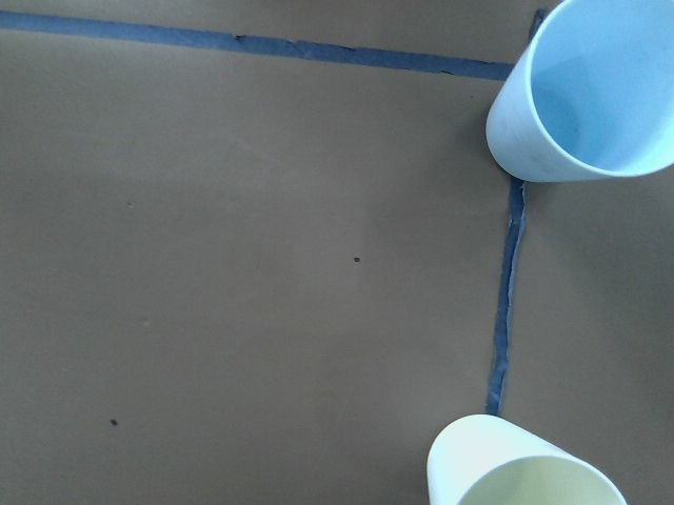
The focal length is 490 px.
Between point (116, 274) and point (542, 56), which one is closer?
point (542, 56)

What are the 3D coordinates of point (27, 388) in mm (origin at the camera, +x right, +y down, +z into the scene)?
(-169, 73, 266)

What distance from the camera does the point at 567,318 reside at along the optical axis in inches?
10.67

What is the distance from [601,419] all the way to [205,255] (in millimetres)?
236

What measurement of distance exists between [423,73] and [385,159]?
52mm

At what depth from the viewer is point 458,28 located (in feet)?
0.892

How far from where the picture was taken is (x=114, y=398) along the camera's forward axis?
26.7 cm

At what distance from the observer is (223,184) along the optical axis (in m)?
0.269

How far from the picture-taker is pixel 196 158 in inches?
10.60

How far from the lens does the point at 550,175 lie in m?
0.224

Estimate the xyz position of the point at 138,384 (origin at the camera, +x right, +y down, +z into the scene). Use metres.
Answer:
(-0.108, 0.071, 0.267)

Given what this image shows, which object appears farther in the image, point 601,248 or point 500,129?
point 601,248

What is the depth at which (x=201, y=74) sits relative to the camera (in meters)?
0.270

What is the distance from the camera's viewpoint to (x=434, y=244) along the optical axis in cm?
27.1

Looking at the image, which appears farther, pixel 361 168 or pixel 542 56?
pixel 361 168

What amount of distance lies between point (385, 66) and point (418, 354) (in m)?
0.160

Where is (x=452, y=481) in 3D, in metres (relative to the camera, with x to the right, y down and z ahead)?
(0.051, 0.100, 0.216)

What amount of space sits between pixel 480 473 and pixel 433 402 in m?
0.067

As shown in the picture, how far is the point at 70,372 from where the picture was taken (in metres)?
0.267

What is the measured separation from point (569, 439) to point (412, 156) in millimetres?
179

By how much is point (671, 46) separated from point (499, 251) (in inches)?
4.73
